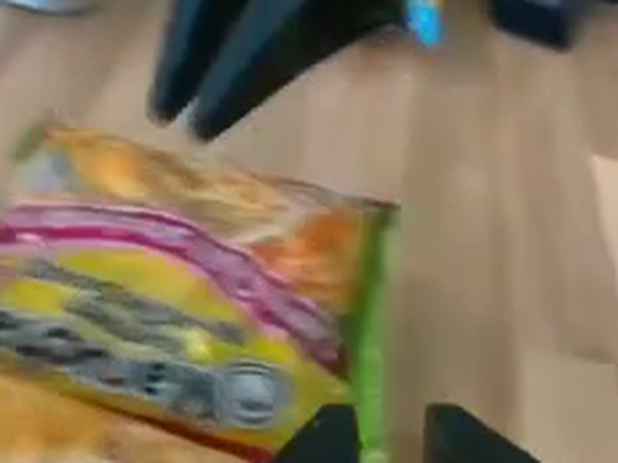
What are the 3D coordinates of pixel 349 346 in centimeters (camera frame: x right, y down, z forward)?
(1.2, 3.6, 26.7)

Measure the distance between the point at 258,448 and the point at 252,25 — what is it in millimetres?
122

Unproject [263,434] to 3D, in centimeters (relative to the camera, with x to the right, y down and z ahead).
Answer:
(-1.2, 5.5, 23.0)

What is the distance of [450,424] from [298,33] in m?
0.19

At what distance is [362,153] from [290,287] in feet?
0.43

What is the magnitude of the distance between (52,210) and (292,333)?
0.269ft

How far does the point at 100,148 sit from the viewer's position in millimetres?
290

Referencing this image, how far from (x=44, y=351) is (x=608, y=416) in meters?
0.18

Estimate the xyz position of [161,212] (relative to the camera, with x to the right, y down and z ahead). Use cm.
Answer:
(-4.6, -0.5, 27.3)

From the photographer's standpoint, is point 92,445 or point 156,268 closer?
point 92,445

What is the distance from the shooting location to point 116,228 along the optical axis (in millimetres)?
264

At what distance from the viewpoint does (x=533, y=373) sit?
11.62 inches

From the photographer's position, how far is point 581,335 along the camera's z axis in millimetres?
315

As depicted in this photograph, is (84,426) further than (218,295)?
No

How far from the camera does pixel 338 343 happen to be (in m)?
0.27

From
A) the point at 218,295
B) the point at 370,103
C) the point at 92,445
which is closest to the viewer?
the point at 92,445

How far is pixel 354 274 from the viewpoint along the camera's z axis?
28.5 cm

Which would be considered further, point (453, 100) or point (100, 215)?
point (453, 100)

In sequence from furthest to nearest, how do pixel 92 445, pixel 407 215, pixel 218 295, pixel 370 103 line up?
pixel 370 103, pixel 407 215, pixel 218 295, pixel 92 445

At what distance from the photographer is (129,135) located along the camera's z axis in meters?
0.36

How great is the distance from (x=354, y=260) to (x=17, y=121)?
16.1cm

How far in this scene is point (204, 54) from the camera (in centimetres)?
26.8

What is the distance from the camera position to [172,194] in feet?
0.92
